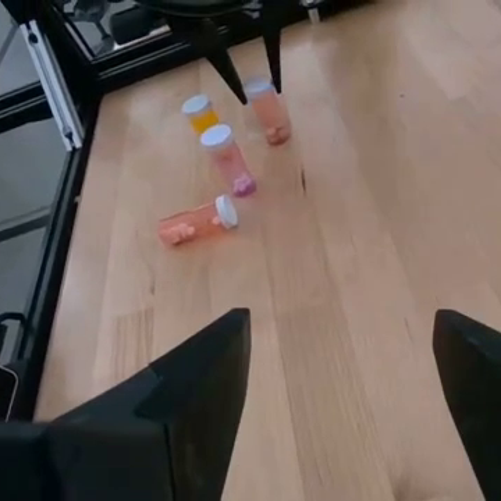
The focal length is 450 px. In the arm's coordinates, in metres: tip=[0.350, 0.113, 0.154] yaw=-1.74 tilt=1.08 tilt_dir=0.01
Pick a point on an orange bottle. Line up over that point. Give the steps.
Orange bottle: at (210, 220)
Where the gripper would land: (425, 479)
Gap right in the image ~ -0.142 m
Gap up in the image ~ 0.202 m
Image right, in the arm's axes = (cos(yaw), sin(yaw)) = (cos(-1.74), sin(-1.74)) = (-0.168, -0.986)
Image up, in the arm's axes = (-sin(yaw), cos(yaw)) = (0.986, -0.168)
Move = gap right * image right + gap up * image up = -0.142 * (-0.168, -0.986) + 0.202 * (0.986, -0.168) = (0.223, 0.106) m
New position = tip + move = (0.350, 0.113) + (0.223, 0.106) = (0.573, 0.219) m
Length of the move = sqrt(0.223**2 + 0.106**2) = 0.247 m
Lined up before the move (within 0.02 m)? 0.247 >= 0.02, so no
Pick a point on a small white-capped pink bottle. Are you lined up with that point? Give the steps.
Small white-capped pink bottle: at (216, 139)
Where the gripper would land: (425, 479)
Gap right in the image ~ -0.116 m
Gap up in the image ~ 0.236 m
Image right, in the arm's axes = (cos(yaw), sin(yaw)) = (cos(-1.74), sin(-1.74)) = (-0.168, -0.986)
Image up, in the arm's axes = (-sin(yaw), cos(yaw)) = (0.986, -0.168)
Move = gap right * image right + gap up * image up = -0.116 * (-0.168, -0.986) + 0.236 * (0.986, -0.168) = (0.252, 0.075) m
New position = tip + move = (0.350, 0.113) + (0.252, 0.075) = (0.602, 0.188) m
Length of the move = sqrt(0.252**2 + 0.075**2) = 0.263 m
Lined up (within 0.02 m)? 0.263 >= 0.02, so no
